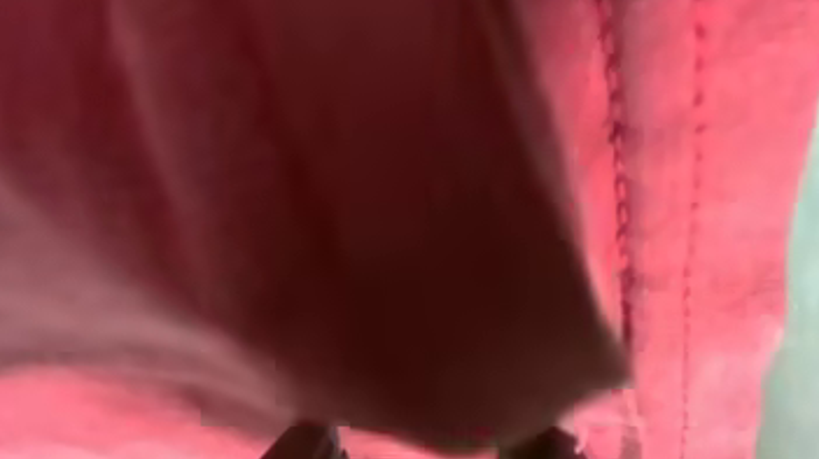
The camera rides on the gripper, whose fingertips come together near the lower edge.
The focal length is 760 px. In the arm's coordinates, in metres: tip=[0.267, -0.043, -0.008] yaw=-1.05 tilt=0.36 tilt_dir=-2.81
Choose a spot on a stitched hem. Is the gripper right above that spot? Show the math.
Stitched hem: at (659, 106)
Where the gripper would land: (417, 442)
Gap right in the image ~ 0.018 m
Gap up in the image ~ 0.054 m
Image right, in the arm's axes = (cos(yaw), sin(yaw)) = (cos(-1.05), sin(-1.05)) = (0.498, -0.867)
Image up, in the arm's axes = (-sin(yaw), cos(yaw)) = (0.867, 0.498)
Move = gap right * image right + gap up * image up = 0.018 * (0.498, -0.867) + 0.054 * (0.867, 0.498) = (0.056, 0.011) m
Target = tip + move = (0.267, -0.043) + (0.056, 0.011) = (0.323, -0.032) m
Distance to move = sqrt(0.056**2 + 0.011**2) = 0.057 m
Lined up (within 0.02 m)? 0.057 >= 0.02, so no
